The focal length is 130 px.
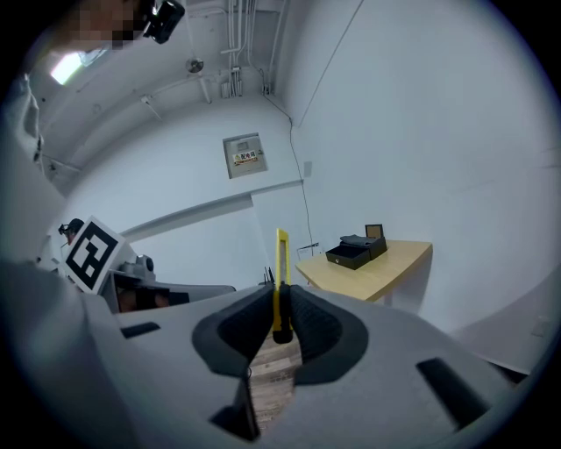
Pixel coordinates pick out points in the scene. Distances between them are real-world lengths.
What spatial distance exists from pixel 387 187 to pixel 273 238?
3.810ft

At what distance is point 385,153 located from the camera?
593 mm

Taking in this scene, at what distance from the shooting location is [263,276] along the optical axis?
151.5cm

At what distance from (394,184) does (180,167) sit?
2.042m

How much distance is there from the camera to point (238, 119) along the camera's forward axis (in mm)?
1449

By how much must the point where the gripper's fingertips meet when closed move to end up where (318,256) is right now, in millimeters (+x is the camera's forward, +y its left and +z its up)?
(802, -276, -193)

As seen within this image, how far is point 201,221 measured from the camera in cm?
143.5

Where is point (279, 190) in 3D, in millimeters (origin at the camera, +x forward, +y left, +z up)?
(1515, 20, 366)

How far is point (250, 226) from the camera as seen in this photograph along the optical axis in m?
1.527

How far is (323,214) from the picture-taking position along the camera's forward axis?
4.828 feet

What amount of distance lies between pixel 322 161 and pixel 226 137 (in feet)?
3.917

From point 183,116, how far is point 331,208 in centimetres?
236.1

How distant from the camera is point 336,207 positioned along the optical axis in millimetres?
1216

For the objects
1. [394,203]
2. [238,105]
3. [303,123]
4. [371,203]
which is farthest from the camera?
[238,105]

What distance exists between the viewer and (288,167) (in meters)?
1.496

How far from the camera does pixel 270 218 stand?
4.875ft

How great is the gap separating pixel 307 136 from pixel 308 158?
0.248 m

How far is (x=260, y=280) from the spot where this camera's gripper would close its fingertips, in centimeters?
156.0

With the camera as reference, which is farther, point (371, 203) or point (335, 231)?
point (335, 231)

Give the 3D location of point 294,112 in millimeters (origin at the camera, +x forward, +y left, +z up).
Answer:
(1358, -174, 1354)

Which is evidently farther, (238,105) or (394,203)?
(238,105)

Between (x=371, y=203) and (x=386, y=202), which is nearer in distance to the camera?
(x=386, y=202)

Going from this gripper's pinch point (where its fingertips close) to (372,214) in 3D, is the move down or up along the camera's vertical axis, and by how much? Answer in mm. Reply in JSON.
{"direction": "up", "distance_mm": 108}

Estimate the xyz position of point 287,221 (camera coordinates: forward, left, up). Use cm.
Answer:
(151.8, -8.1, 0.8)

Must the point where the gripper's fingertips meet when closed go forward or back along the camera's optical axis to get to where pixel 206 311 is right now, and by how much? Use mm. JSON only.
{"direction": "back", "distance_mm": 50}

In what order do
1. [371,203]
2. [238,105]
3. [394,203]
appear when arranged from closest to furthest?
[394,203] < [371,203] < [238,105]

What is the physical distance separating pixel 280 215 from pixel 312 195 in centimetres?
45.5
